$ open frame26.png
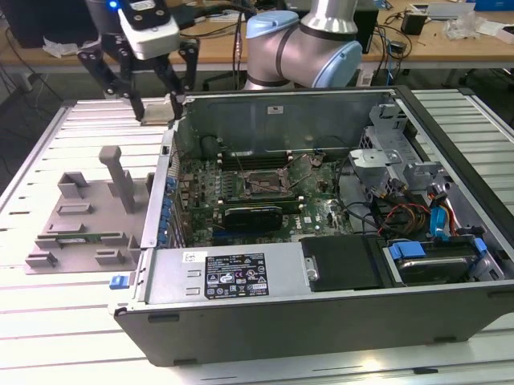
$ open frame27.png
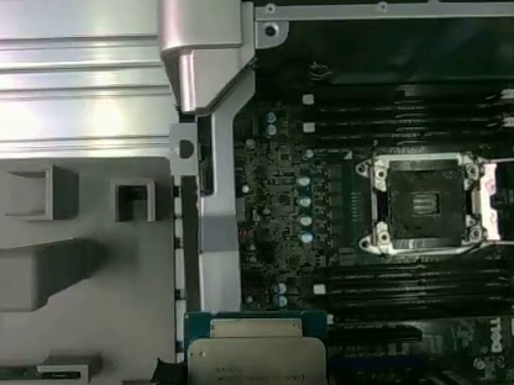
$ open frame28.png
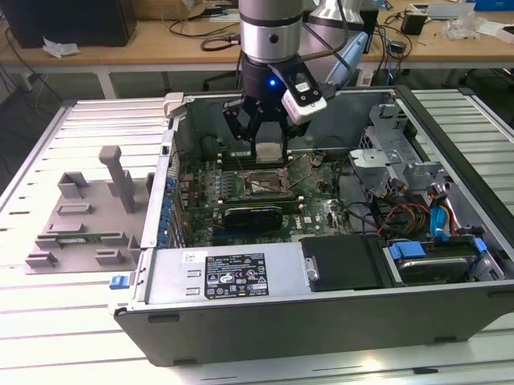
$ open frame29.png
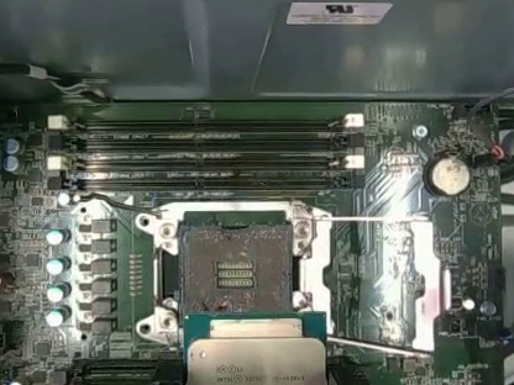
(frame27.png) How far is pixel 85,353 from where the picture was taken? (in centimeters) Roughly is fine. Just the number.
36
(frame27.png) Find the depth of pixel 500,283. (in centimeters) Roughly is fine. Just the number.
37
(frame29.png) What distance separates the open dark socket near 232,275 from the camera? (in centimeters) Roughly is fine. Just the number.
25
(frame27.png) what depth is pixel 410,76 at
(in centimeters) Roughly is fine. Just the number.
36
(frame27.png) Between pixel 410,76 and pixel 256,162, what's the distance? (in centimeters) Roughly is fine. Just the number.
13
